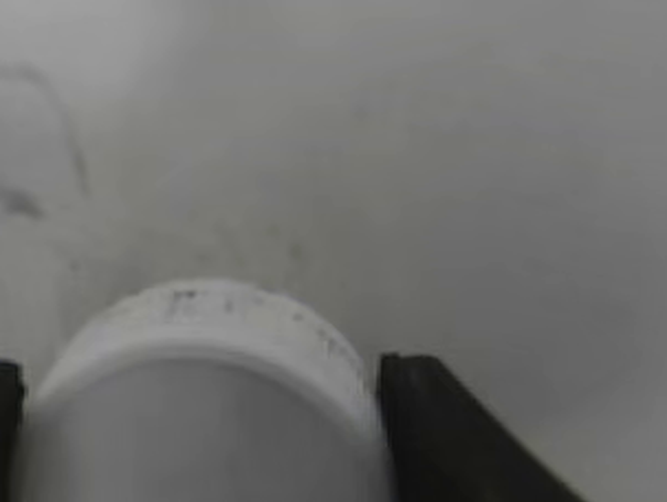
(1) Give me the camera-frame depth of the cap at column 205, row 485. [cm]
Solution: 10.6 cm
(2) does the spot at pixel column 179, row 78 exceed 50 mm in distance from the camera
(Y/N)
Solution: Y
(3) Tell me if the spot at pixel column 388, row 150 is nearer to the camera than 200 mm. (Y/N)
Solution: Y
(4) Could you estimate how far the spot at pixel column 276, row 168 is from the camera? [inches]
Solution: 4.8 in
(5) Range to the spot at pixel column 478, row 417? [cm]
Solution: 10.5 cm
